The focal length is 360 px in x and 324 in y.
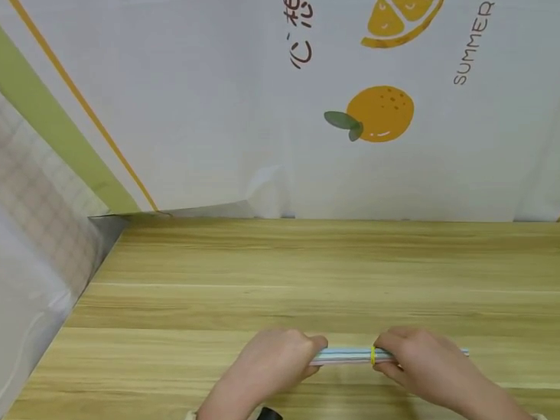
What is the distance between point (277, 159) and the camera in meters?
0.66

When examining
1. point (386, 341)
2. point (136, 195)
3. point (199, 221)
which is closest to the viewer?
point (386, 341)

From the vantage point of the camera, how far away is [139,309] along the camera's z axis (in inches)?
24.09

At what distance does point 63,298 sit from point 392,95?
23.47 inches

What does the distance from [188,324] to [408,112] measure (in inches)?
19.20

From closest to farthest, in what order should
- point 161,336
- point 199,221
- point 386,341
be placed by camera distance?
point 386,341 → point 161,336 → point 199,221

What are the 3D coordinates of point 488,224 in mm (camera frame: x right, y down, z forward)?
(423, 31, 684)

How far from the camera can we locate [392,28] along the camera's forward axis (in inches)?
16.12

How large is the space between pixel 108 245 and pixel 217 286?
279 mm

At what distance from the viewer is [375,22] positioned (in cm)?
40.6

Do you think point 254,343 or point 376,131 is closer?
point 254,343

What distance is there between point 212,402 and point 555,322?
507mm

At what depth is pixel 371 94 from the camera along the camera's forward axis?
47.8 cm

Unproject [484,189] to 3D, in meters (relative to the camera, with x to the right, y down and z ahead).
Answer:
(0.383, -0.043, 0.635)

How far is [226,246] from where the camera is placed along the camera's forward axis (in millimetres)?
692

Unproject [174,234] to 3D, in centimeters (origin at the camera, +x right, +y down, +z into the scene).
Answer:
(-19.9, 5.3, 72.3)

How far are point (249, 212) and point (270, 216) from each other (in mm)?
48

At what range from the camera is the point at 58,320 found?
1.976 ft

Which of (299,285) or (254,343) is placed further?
(299,285)

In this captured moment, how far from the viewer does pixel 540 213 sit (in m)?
0.66

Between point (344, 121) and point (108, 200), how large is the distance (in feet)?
1.43

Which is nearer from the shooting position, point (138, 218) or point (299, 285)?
point (299, 285)

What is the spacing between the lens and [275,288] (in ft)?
2.02
